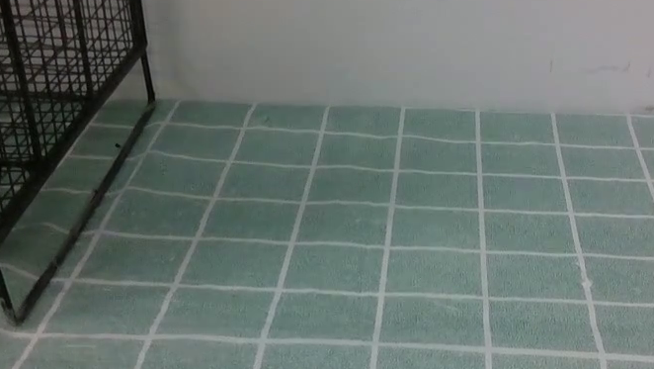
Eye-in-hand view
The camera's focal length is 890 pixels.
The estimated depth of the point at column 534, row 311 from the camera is 400 millimetres.
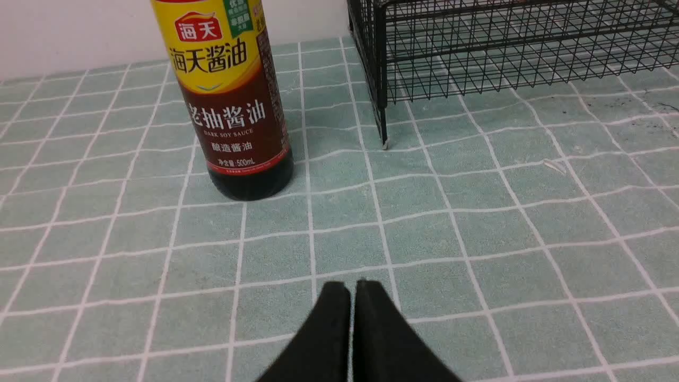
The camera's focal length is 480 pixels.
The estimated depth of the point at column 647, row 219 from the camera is 296 millimetres.
